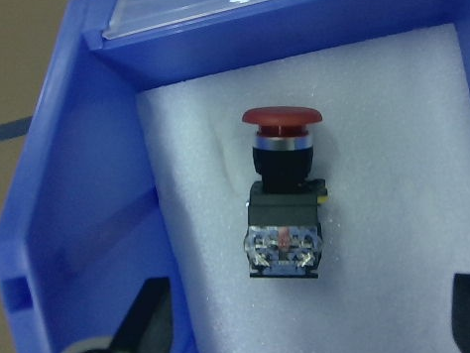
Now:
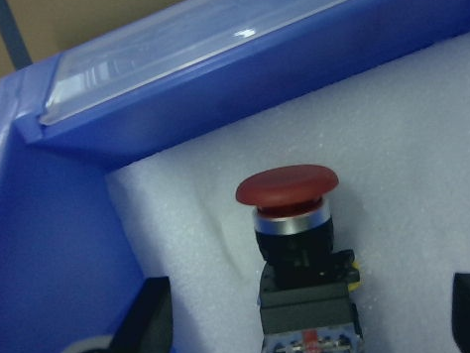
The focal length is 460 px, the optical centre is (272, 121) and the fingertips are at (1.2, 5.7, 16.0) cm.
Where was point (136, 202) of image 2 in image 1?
[159, 118]
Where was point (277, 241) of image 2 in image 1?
[268, 155]
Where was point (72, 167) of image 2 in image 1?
[115, 79]
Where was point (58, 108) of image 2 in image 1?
[117, 27]
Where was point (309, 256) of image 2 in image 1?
[291, 171]
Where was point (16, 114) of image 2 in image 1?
[84, 27]
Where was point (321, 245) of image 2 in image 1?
[302, 165]
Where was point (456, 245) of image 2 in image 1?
[405, 189]
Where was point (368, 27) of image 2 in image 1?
[362, 6]
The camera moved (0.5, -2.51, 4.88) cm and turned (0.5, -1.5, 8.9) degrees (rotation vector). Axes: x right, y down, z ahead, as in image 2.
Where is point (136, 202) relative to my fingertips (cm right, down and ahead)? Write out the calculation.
Match in image 1: (159, 118)
Lens distortion: small
Corrected for the turn = (159, 118) rotated by (-0.5, 1.5, -8.9) degrees = (173, 138)
Shift in y = 138 - 202 = -64 px
Pixels from centre = 138 - 121 = 17 px
Depth = (focal length * move down - pixels from centre * move ahead) / shift = (460 * (-2.51) - 17 * 4.88) / (-64) = (-1154.6 - 82.96) / (-64) = -1237.56 / (-64) = 19.3 cm
Right of the camera = (x - centre x) * depth / focal length = (136 - 272) * 19.3 / 460 = -5.7 cm
Down from the camera = (y - centre y) * depth / focal length = (202 - 121) * 19.3 / 460 = 3.4 cm
From the fingertips = (right, down, depth) - fingertips = (-5.7, 3.4, 19.3) - (1.2, 5.7, 16.0) = (-6.9, -2.3, 3.3) cm
Is that point where the fingertips would close? no
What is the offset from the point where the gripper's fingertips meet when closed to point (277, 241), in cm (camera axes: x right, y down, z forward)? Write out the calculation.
Match in image 1: (268, 155)
Lens distortion: small
Corrected for the turn = (268, 155) rotated by (-0.5, 1.5, -8.9) degrees = (286, 158)
Shift in y = 158 - 241 = -83 px
Pixels from centre = 158 - 121 = 37 px
Depth = (focal length * move down - pixels from centre * move ahead) / shift = (460 * (-2.51) - 37 * 4.88) / (-83) = (-1154.6 - 180.56) / (-83) = -1335.16 / (-83) = 16.1 cm
Right of the camera = (x - centre x) * depth / focal length = (277 - 272) * 16.1 / 460 = 0.2 cm
Down from the camera = (y - centre y) * depth / focal length = (241 - 121) * 16.1 / 460 = 4.2 cm
From the fingertips = (right, down, depth) - fingertips = (0.2, 4.2, 16.1) - (1.2, 5.7, 16.0) = (-1.0, -1.5, 0.1) cm
Is that point where the fingertips would close? maybe
